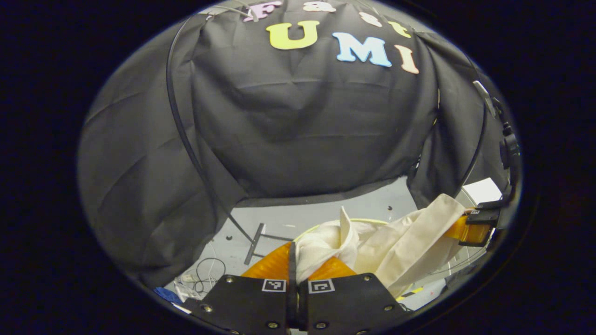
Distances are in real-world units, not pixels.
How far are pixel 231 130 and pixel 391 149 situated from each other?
3.163 feet

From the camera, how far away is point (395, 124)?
67.0cm

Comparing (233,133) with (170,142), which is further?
(233,133)

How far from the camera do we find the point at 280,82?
1.999ft

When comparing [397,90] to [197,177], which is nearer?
[397,90]

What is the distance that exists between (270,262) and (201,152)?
903 mm

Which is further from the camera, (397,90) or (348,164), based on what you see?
(348,164)

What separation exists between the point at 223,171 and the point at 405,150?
3.986ft

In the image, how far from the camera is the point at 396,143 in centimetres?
74.8

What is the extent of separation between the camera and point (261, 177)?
3.205 ft

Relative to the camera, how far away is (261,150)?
847 mm

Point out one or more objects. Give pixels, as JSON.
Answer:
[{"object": "cream cloth garment", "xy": [405, 242]}, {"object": "floor", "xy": [209, 270]}]

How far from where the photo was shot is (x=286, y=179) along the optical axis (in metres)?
0.970

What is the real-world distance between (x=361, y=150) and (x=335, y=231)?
735mm

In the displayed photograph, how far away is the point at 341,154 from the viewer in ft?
2.696

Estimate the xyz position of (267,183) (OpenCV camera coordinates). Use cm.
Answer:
(-20.1, 11.6, 100.6)

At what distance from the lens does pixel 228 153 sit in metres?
0.874

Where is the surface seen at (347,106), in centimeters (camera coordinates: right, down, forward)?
(24.8, -35.2, 65.0)
